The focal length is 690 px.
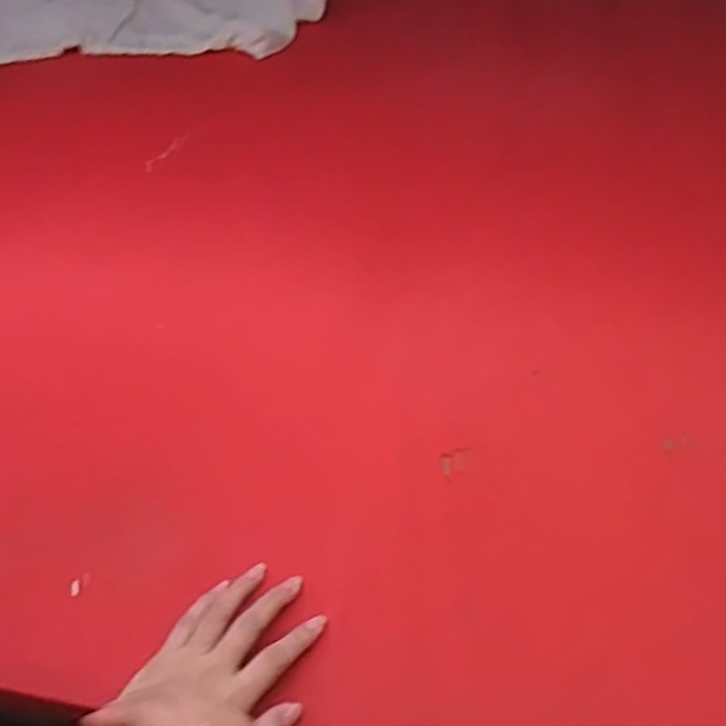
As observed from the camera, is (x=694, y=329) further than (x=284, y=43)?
No

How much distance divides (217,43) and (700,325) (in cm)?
73.3

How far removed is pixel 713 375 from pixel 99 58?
88.7cm

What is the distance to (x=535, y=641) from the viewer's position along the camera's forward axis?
0.517m

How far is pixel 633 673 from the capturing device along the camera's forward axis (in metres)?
0.499

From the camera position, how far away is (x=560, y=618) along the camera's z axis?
525 millimetres

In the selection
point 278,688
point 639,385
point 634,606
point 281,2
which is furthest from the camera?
point 281,2

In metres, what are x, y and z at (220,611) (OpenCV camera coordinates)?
(-0.099, 0.172, 0.489)

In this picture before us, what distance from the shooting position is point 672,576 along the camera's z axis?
536 millimetres

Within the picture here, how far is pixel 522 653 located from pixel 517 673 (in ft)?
0.048

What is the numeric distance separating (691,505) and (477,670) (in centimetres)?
21.7

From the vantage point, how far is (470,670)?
511 mm

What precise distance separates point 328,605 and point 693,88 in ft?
2.404

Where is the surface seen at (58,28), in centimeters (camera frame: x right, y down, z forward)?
(-44.9, -49.2, 97.7)

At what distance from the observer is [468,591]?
539mm

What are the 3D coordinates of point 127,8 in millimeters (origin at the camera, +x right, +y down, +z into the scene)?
(-343, -517, 969)

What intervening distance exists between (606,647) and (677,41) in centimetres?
71.5

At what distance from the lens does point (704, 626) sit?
514 millimetres

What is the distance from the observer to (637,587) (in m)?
0.533

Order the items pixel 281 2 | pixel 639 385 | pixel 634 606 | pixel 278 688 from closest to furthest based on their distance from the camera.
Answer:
pixel 278 688, pixel 634 606, pixel 639 385, pixel 281 2

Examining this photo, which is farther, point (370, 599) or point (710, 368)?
point (710, 368)

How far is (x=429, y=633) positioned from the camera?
523mm

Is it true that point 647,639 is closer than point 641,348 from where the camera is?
Yes
